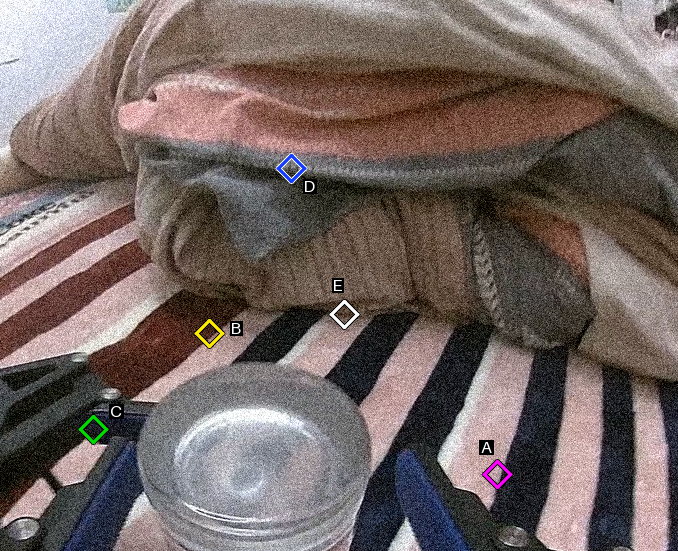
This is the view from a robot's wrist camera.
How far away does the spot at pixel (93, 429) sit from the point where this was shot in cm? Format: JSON {"answer_cm": 12.7}
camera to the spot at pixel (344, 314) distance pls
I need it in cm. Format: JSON {"answer_cm": 37.2}
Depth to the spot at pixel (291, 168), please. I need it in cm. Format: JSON {"answer_cm": 31.6}
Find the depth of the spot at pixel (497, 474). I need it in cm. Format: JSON {"answer_cm": 23.0}
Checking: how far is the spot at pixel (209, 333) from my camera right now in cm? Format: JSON {"answer_cm": 34.3}
